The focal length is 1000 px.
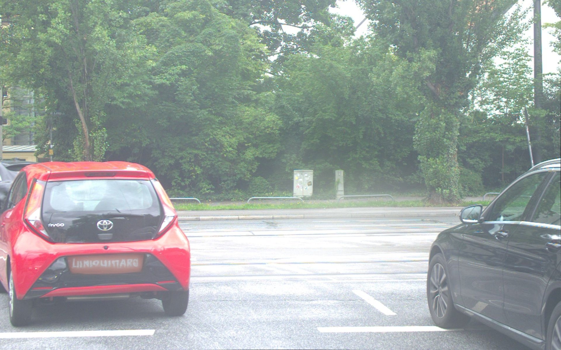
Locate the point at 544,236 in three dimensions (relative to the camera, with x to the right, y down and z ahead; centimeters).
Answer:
(173, 42, 649)

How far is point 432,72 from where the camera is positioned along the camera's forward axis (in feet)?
97.2

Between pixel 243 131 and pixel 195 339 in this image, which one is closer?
pixel 195 339

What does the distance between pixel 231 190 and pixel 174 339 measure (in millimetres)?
30255

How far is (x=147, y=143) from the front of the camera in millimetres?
37578

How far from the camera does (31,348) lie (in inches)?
316

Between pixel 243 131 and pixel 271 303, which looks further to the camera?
pixel 243 131

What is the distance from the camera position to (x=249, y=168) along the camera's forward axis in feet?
124

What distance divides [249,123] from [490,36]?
11167 mm

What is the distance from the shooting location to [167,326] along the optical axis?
8.98m

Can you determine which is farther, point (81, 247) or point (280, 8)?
point (280, 8)

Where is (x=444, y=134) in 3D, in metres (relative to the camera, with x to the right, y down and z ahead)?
(5.20, -1.14, 31.34)

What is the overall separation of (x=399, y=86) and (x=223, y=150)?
31.1 feet

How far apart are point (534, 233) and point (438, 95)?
2517 centimetres

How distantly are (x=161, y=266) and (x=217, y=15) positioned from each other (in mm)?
31404

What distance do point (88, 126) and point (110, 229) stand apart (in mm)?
30098

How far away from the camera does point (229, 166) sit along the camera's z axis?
124 feet

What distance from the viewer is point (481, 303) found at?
776cm

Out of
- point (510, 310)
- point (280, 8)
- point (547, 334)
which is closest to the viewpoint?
point (547, 334)

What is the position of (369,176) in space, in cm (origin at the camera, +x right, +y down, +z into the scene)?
(347, 20, 3821)

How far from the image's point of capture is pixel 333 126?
38.3 meters

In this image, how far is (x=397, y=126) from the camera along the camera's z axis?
124 feet

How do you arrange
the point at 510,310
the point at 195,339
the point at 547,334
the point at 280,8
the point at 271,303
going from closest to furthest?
the point at 547,334 < the point at 510,310 < the point at 195,339 < the point at 271,303 < the point at 280,8
